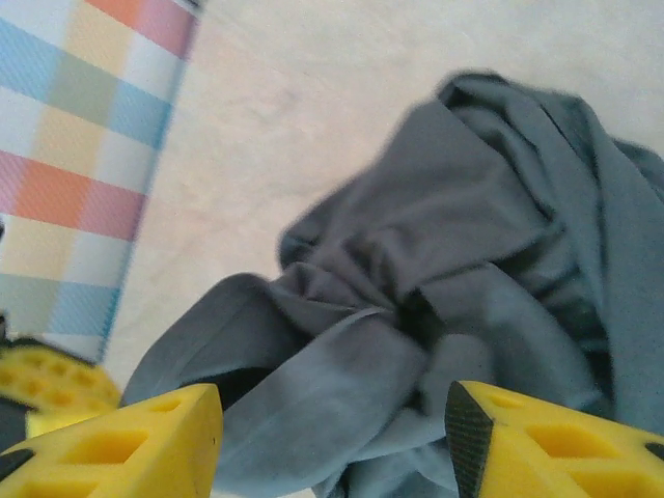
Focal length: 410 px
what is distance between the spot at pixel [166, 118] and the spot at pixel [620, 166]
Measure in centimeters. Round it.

73 centimeters

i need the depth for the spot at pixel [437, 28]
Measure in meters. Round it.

0.36 meters

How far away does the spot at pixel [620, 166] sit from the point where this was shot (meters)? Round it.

0.20 meters

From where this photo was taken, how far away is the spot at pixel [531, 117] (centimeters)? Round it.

22 centimeters

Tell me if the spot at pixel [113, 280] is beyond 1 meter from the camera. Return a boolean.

false

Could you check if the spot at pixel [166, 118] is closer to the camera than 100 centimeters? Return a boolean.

true

